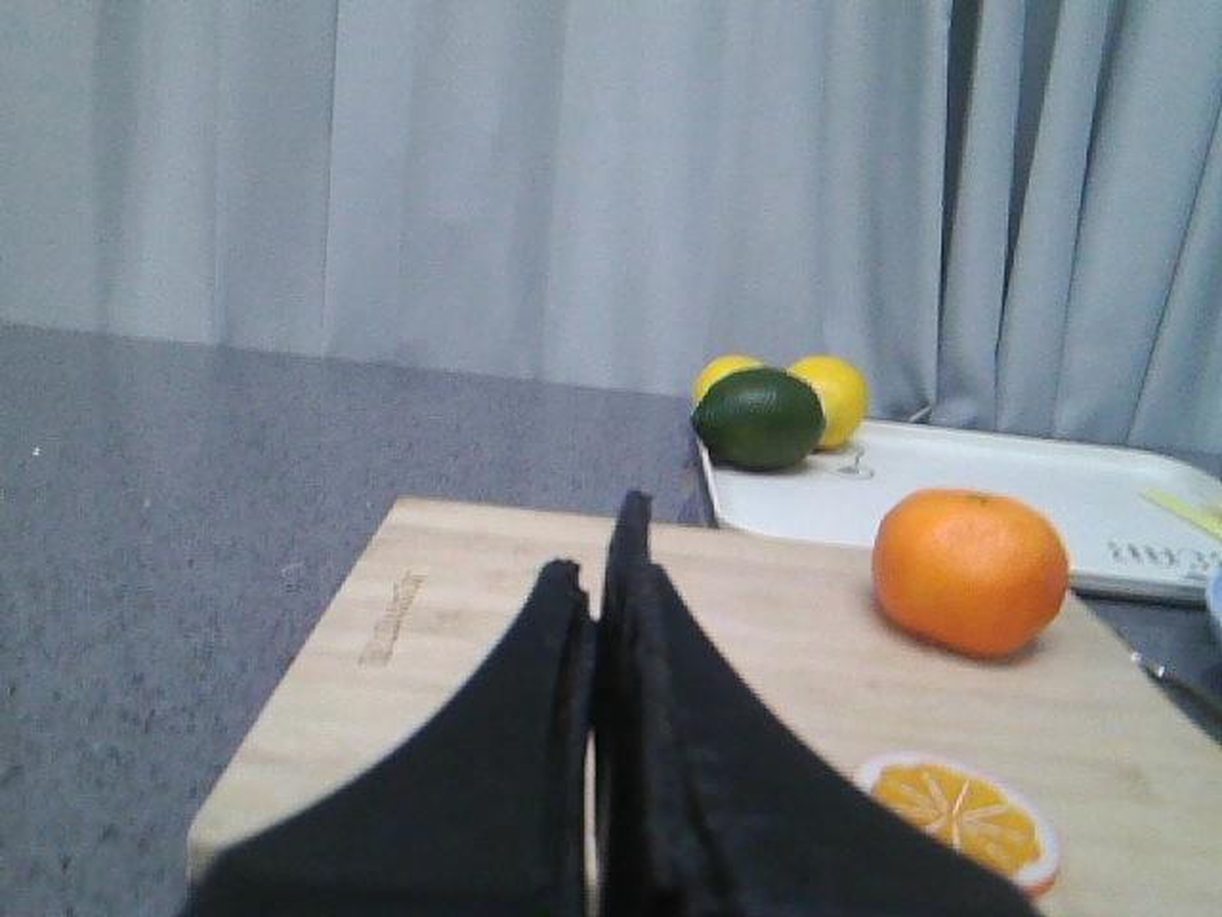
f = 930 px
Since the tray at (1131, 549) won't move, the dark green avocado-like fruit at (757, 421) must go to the right in the image to meet it.
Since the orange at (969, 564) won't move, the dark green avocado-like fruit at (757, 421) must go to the right in the image to meet it.
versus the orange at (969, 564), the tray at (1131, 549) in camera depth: farther
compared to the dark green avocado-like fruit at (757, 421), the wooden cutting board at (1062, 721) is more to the right in this shot.
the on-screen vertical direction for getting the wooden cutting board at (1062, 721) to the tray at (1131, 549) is up
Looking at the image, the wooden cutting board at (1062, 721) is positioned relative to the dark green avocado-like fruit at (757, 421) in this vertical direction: down.
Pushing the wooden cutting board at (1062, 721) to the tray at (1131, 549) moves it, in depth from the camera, farther
